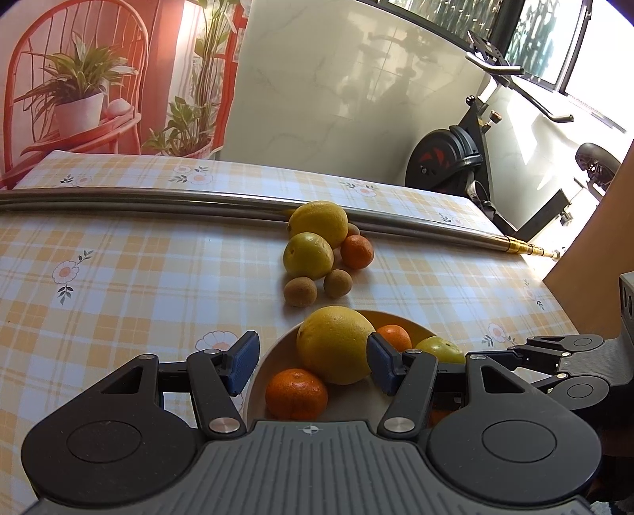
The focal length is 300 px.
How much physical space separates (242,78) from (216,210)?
1097mm

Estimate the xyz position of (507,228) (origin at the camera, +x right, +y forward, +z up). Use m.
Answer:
(0.690, 0.876, 0.138)

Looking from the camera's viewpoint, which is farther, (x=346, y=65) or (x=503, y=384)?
(x=346, y=65)

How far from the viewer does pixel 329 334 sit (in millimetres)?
185

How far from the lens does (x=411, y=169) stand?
1403 mm

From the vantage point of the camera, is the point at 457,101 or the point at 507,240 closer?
the point at 507,240

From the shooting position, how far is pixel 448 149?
3.744 feet

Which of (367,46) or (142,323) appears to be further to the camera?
(367,46)

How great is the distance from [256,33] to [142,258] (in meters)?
1.203

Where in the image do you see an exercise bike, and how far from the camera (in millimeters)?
(456, 163), 1070 millimeters

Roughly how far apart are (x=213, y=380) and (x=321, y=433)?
38 millimetres

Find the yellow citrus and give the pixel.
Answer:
(335,345)

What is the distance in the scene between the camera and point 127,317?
0.206 meters

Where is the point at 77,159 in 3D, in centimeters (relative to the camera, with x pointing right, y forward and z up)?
(-39.5, 35.9, 18.4)

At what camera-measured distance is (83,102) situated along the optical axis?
0.428 metres

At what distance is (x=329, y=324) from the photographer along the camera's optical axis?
0.620 ft

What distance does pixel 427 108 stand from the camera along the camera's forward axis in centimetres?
133.9

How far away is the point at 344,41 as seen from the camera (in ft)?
3.429

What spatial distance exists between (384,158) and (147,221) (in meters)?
1.465
